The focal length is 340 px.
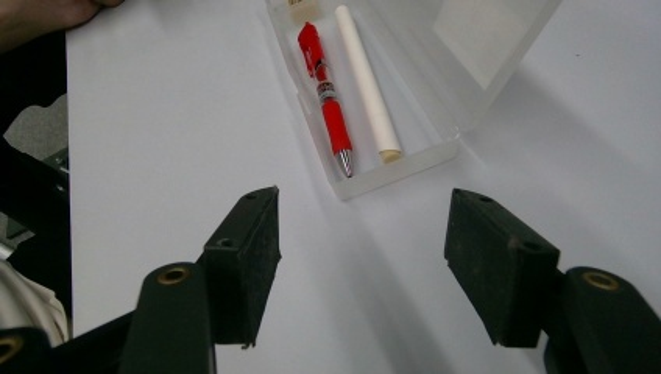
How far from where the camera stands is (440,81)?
0.701 feet

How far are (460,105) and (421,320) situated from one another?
0.12 m

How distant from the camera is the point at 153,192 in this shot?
0.23 metres

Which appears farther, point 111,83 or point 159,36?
point 159,36

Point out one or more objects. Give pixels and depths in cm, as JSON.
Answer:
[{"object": "white stick", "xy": [367, 77], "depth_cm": 21.6}, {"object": "red pen", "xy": [328, 100], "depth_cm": 21.2}]

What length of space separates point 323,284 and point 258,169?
0.282 ft

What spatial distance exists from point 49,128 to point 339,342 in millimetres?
1951

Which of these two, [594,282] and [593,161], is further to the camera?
[593,161]

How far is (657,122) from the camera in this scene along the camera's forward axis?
6.63 inches

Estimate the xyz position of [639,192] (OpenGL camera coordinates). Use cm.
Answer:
(14.2, -0.3, -15.4)

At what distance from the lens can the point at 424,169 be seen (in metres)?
0.18

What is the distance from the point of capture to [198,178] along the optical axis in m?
0.22

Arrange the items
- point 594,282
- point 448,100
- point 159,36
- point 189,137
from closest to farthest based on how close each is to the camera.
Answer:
point 594,282 < point 448,100 < point 189,137 < point 159,36

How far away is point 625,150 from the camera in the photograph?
0.543 ft

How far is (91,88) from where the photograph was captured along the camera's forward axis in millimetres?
308

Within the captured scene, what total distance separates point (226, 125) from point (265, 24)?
11.1 cm

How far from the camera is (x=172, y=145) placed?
0.24 meters

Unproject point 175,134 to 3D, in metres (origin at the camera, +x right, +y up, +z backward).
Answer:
(-0.114, 0.038, -0.248)
